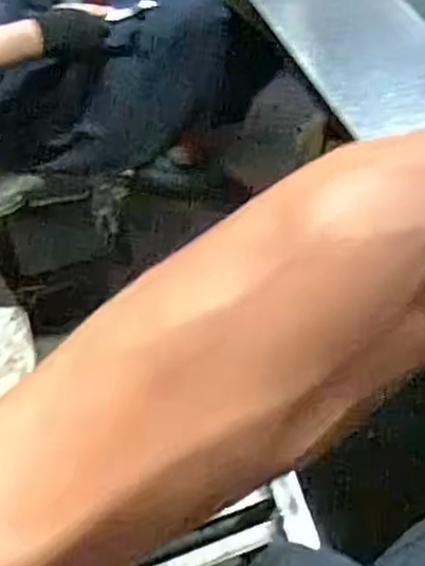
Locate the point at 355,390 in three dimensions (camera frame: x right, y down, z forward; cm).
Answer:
(4.7, 3.4, 22.7)

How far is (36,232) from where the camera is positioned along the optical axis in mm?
1341

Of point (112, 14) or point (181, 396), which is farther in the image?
point (112, 14)

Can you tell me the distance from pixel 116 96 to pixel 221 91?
8.82 inches

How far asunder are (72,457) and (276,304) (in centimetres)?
7.1

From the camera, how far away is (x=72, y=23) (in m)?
1.037

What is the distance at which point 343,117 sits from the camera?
93.0cm

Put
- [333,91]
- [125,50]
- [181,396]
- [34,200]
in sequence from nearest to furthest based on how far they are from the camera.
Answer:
[181,396] → [333,91] → [125,50] → [34,200]

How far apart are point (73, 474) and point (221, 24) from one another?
1.065 meters

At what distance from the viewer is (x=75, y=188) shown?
123.3cm

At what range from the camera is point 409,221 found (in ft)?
0.683

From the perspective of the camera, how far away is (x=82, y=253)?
4.615 feet

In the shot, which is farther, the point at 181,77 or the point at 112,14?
the point at 181,77

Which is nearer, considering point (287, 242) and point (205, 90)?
point (287, 242)

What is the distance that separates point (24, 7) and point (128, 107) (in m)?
0.231

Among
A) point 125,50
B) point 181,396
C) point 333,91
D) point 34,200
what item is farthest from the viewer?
point 34,200

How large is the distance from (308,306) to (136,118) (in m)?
1.051

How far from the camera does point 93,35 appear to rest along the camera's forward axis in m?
1.058

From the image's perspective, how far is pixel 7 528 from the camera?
0.197 m

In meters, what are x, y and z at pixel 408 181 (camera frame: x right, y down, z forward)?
(0.063, -0.033, 0.211)

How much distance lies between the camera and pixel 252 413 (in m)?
0.210

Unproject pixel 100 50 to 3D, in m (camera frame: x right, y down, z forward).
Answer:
(-0.181, -0.379, 1.080)

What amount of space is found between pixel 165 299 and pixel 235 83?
44.97 inches
